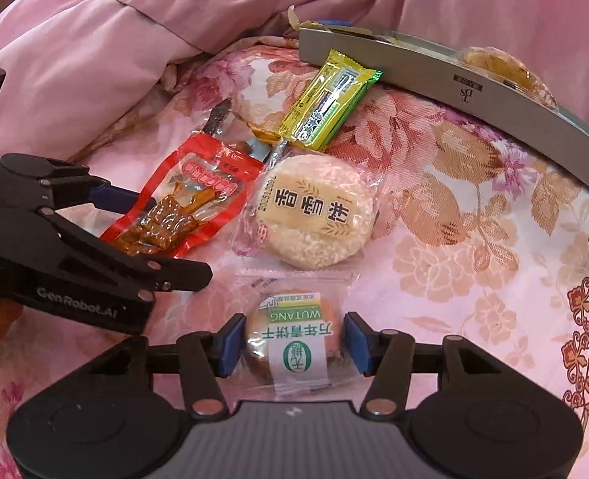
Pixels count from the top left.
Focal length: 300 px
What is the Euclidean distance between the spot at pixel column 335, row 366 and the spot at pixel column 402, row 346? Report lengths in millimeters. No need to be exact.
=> 40 mm
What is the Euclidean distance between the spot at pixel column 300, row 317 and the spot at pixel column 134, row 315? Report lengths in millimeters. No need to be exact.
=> 69 mm
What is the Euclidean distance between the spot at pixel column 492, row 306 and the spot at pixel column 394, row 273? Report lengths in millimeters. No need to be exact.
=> 72 mm
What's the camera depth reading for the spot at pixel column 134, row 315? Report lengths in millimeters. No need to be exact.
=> 101 mm
